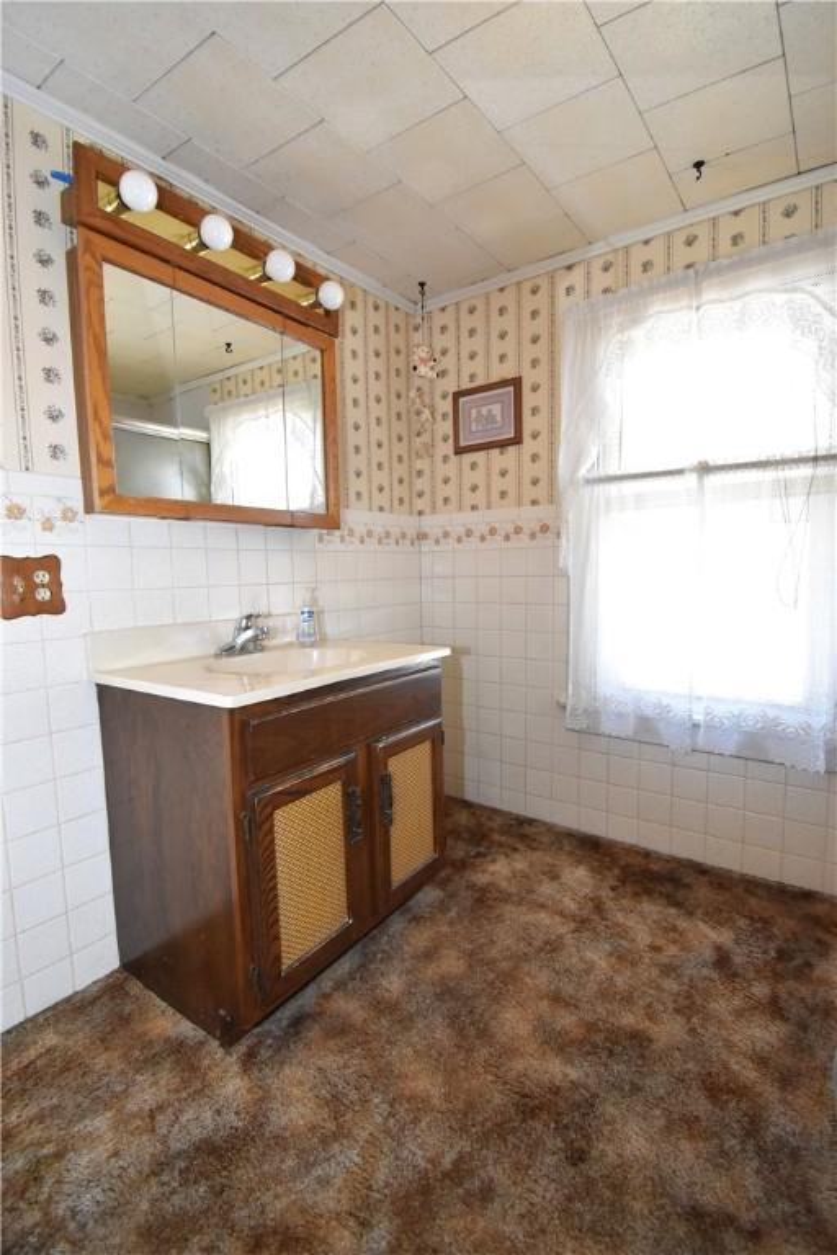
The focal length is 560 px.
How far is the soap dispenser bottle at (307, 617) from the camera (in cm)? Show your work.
Opposite edges: (307, 590), (307, 646)
Real span ≈ 20.6 cm
Span in pixels = 646 - 590 = 56 px
Distance = focal length × real span / span in pixels = 560 × 20.6 / 56 = 206.0 cm
